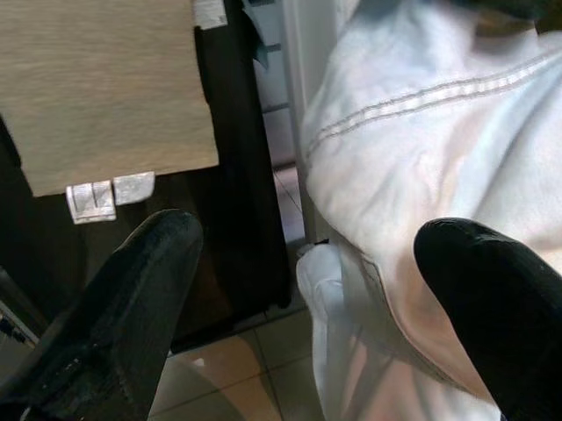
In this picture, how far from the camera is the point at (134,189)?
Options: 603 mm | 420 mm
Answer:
603 mm
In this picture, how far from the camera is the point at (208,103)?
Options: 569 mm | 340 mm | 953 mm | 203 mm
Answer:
569 mm
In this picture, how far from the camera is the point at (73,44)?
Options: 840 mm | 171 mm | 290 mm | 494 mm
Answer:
494 mm
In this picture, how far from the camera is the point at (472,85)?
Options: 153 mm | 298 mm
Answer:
153 mm
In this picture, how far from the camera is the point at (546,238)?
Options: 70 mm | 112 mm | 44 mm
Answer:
112 mm
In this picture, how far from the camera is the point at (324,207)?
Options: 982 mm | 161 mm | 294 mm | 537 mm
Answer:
161 mm
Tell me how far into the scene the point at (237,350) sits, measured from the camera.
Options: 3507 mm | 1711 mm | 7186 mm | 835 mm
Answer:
835 mm
